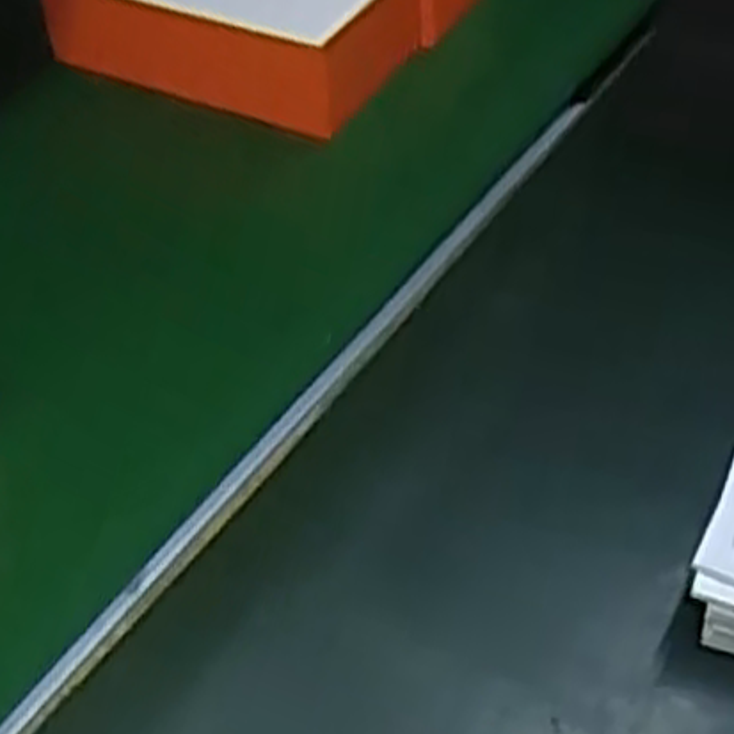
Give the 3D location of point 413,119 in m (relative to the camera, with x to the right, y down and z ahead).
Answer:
(0.025, -0.134, 0.725)

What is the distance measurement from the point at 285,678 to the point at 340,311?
1.236ft

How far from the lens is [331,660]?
0.47m

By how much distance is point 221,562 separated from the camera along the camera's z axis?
49.9cm

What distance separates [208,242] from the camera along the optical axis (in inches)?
32.37

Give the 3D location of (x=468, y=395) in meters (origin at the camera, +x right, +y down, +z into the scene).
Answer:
(0.043, 0.012, 0.563)

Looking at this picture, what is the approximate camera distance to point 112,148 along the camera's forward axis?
0.79m

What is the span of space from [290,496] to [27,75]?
1.259 ft

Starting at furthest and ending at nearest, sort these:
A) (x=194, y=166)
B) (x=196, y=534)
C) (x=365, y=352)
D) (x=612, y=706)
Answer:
(x=194, y=166) > (x=365, y=352) > (x=196, y=534) > (x=612, y=706)

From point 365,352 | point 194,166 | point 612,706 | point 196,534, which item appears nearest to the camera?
point 612,706

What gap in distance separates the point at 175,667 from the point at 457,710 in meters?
0.10

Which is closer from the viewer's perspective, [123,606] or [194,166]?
[123,606]

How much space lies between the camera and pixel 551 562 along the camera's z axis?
0.51 metres

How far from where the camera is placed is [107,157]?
0.80 m

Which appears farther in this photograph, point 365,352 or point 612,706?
point 365,352

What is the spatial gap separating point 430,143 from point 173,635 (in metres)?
0.36

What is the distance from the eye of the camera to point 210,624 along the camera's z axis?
47.7cm

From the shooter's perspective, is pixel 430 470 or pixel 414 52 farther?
pixel 414 52

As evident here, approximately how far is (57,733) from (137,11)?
40.2 cm

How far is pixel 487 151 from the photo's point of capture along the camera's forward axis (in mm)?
728

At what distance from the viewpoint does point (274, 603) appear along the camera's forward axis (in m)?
0.49

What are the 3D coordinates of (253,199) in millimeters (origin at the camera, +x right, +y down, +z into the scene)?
(-66, -97, 774)

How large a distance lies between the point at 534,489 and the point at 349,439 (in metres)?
0.08
